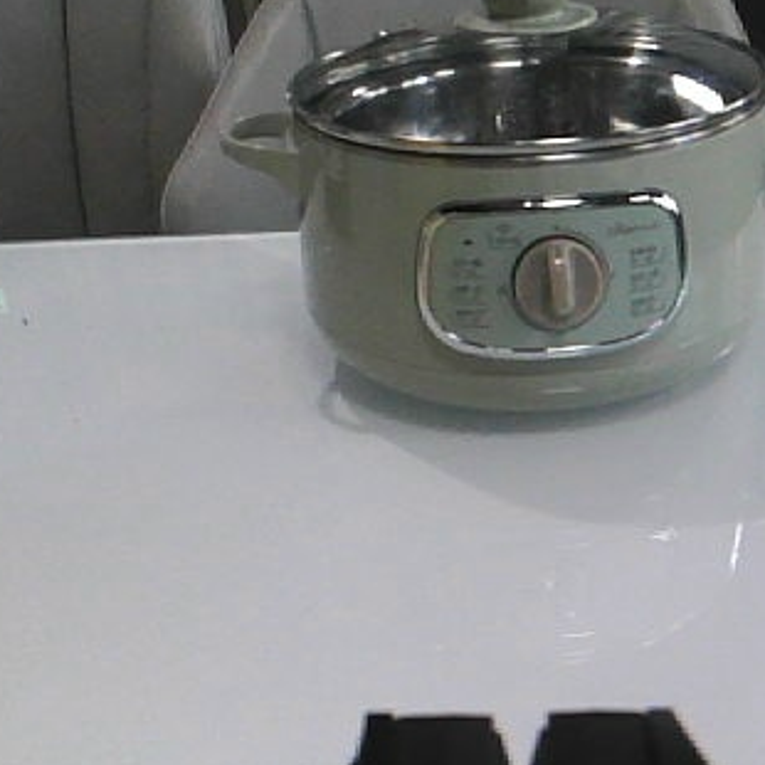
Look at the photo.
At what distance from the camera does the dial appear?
Around 527 millimeters.
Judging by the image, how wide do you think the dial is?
Around 41 millimeters.
